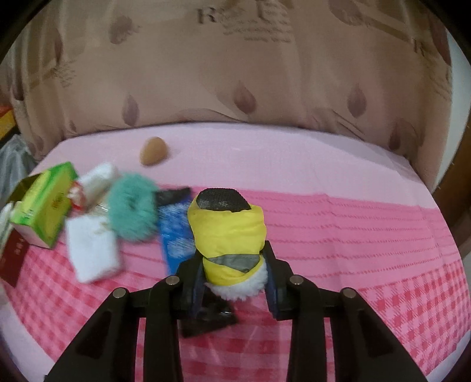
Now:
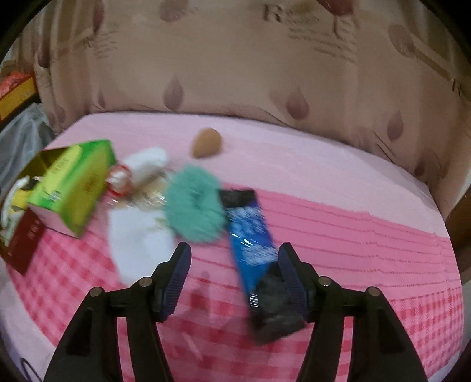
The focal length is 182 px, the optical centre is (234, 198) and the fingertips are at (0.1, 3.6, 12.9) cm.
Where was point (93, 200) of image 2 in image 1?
[62, 215]
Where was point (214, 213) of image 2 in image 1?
[146, 213]
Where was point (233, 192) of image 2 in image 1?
[168, 192]
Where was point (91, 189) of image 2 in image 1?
[59, 206]
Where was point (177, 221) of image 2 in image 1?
[115, 223]
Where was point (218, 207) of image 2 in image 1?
[151, 207]
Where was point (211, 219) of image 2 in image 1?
[143, 218]
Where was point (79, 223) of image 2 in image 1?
[51, 236]
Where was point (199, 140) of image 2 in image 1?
[146, 150]
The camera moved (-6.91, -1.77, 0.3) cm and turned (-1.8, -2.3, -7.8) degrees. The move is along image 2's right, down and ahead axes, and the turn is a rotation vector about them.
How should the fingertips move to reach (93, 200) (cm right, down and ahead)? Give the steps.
Match in image 1: (62, 215)
Lens distortion: too large to triangulate
Depth by eye ≈ 18.9 cm
Right of the camera ≈ -18.7 cm
Down from the camera ≈ 0.3 cm
From the fingertips = (right, down, depth) − fingertips = (-18.7, 0.3, 18.9) − (0.1, 3.6, 12.9) = (-18.8, -3.3, 6.0) cm
Between the fingers? no
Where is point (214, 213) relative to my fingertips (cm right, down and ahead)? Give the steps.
Match in image 1: (146, 213)
Lens distortion: too large to triangulate
Depth by eye ≈ 18.1 cm
Right of the camera = (x − centre x) × depth ÷ focal length = (214 − 234) × 18.1 ÷ 182 = -2.0 cm
Down from the camera = (y − centre y) × depth ÷ focal length = (213 − 198) × 18.1 ÷ 182 = 1.5 cm
From the fingertips = (right, down, depth) − fingertips = (-2.0, 1.5, 18.1) − (0.1, 3.6, 12.9) = (-2.1, -2.1, 5.2) cm
Between the fingers? no
